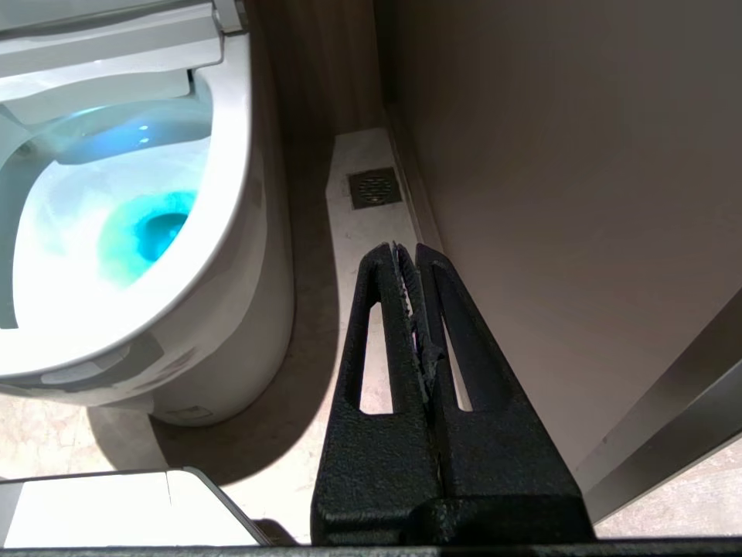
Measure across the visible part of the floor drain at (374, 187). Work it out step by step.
Physical span ≈ 9.8 cm
Endpoints: (351, 192), (396, 183)
Span in the image = √((396 - 351)² + (192 - 183)²) = 46 px
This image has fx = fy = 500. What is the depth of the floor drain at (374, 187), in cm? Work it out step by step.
Depth = focal length · physical span / span in the image = 500 · 9.8 / 46 = 106.5 cm
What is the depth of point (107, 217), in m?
0.734
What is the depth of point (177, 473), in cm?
48.0
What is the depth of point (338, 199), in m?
1.037
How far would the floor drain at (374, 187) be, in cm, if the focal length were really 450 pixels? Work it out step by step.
Depth = focal length · physical span / span in the image = 450 · 9.8 / 46 = 95.9 cm
